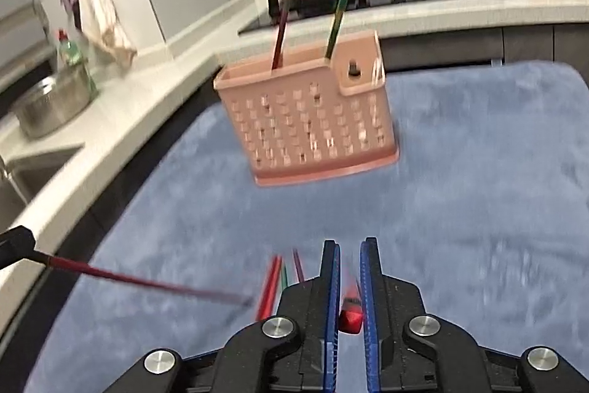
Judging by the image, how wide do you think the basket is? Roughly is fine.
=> 179 mm.
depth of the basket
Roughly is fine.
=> 417 mm.
